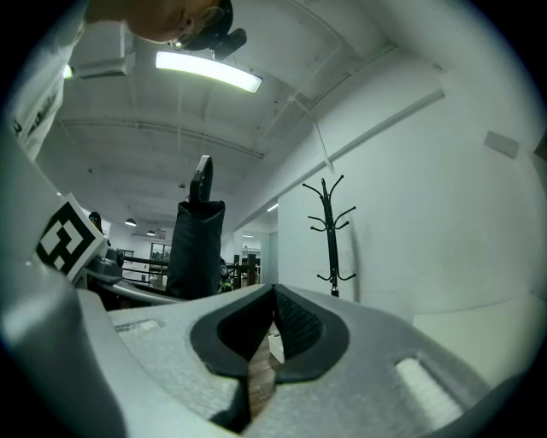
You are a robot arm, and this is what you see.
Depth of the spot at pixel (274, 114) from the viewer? 214 cm
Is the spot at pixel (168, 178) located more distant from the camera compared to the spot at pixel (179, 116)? yes
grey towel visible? no
